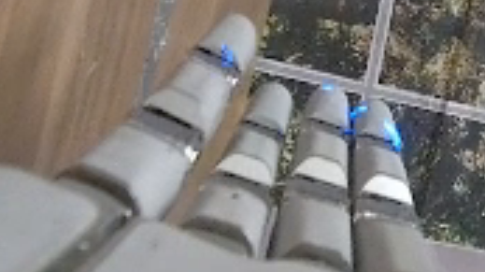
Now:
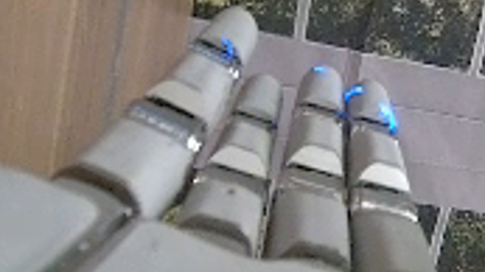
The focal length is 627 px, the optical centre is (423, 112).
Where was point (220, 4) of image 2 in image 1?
hidden
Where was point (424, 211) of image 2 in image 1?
out of view
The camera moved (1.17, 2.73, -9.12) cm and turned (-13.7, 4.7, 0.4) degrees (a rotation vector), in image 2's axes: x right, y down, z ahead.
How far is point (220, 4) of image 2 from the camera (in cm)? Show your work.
Match in image 1: hidden, so can't triangulate
Depth ≈ 65.2 cm
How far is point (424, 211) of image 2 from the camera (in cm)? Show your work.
Match in image 1: out of view, so can't triangulate
Depth ≈ 75.4 cm
